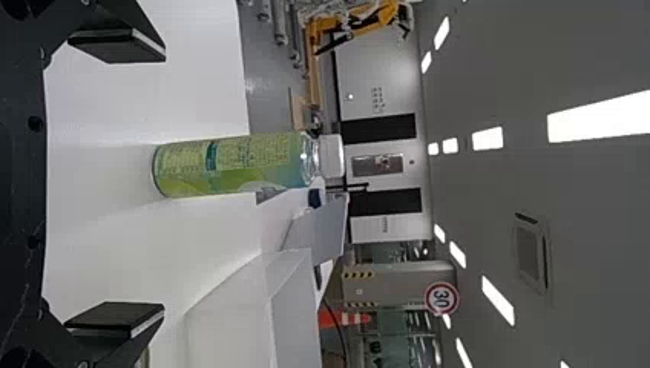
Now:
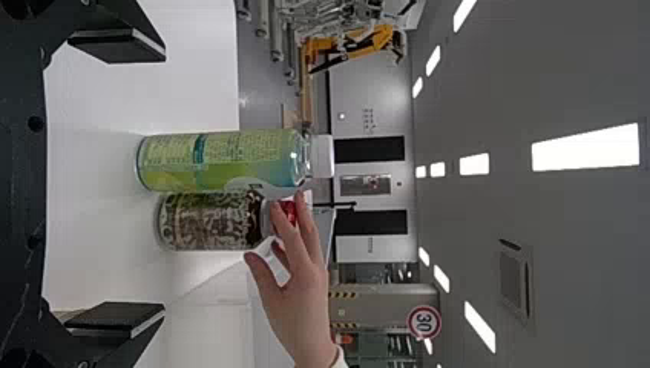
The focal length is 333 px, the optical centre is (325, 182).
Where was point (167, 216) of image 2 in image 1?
moved
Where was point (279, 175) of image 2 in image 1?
[291, 177]
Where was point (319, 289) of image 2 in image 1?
moved
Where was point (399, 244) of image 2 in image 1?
[414, 222]
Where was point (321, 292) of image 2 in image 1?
moved
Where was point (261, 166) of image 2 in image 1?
[272, 170]
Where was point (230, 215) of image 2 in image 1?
moved
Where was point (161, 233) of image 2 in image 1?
moved
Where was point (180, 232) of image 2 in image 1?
moved
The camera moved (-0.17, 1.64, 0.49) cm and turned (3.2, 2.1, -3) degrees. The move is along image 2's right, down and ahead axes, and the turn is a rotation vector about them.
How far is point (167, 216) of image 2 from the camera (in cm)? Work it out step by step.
In image 1: it moved, so can't triangulate
Depth: about 31.9 cm
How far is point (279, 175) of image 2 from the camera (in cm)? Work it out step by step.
In image 1: (291, 177)
Lens distortion: small
With the camera's turn undone = (291, 177) rotated by (-3.2, -2.1, 3) degrees = (278, 194)
Shift in y = 194 - 175 = 19 px
Pixels from centre = 194 - 182 = 12 px
Depth = (focal length * move down - pixels from centre * move ahead) / shift = (333 * 1.64 - 12 * 0.49) / 19 = (546.12 - 5.88) / 19 = 540.24 / 19 = 28.4 cm
